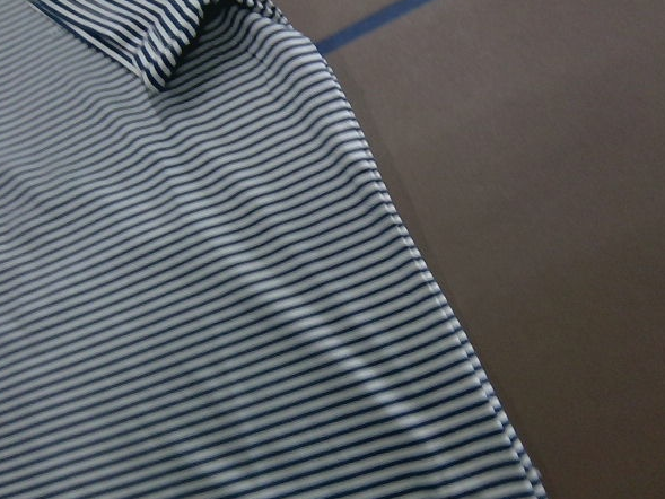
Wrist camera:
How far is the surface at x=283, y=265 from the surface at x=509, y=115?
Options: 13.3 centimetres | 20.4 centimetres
13.3 centimetres
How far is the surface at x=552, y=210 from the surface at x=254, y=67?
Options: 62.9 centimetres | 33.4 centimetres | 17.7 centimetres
17.7 centimetres
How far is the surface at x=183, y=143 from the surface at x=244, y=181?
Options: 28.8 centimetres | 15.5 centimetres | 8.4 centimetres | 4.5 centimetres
4.5 centimetres
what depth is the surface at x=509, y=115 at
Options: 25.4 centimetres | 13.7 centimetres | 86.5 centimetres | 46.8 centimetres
25.4 centimetres
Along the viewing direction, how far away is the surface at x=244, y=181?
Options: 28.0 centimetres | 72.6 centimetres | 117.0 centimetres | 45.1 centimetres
28.0 centimetres
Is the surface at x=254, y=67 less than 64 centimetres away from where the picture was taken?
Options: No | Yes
Yes
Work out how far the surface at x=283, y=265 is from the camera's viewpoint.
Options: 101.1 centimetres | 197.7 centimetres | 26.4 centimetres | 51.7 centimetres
26.4 centimetres
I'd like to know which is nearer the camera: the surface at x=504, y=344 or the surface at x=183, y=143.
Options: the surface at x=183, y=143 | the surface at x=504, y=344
the surface at x=504, y=344
